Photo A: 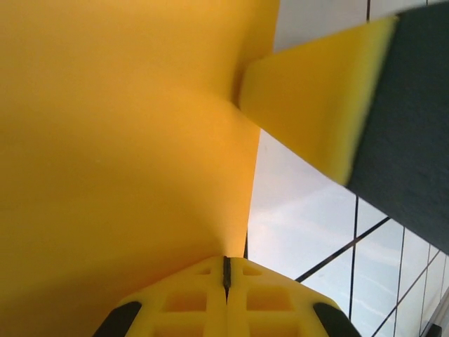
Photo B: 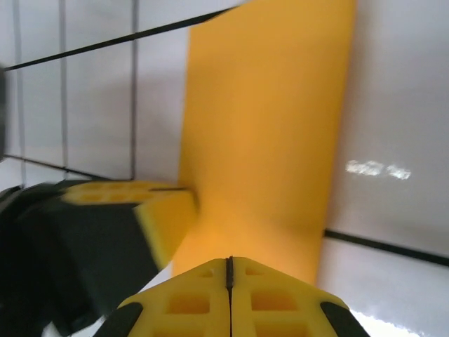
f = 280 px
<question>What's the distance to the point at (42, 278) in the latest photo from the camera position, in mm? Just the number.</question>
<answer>119</answer>
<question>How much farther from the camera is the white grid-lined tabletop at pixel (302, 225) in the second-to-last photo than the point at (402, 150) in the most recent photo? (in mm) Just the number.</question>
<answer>37</answer>
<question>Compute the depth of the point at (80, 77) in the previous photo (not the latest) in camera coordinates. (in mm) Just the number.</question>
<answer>63</answer>
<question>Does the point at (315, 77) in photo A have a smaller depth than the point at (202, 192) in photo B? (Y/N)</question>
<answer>Y</answer>
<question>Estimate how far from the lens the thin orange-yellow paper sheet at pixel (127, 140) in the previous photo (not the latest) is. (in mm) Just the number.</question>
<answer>72</answer>
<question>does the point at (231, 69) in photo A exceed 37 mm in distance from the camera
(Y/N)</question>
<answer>Y</answer>
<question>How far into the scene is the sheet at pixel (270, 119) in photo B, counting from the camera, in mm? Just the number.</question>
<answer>128</answer>
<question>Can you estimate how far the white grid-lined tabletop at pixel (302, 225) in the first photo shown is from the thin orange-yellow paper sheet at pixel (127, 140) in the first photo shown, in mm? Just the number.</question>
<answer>97</answer>
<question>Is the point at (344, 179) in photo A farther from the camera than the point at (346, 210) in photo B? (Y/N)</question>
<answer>N</answer>
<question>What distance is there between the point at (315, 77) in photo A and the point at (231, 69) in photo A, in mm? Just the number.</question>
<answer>36</answer>
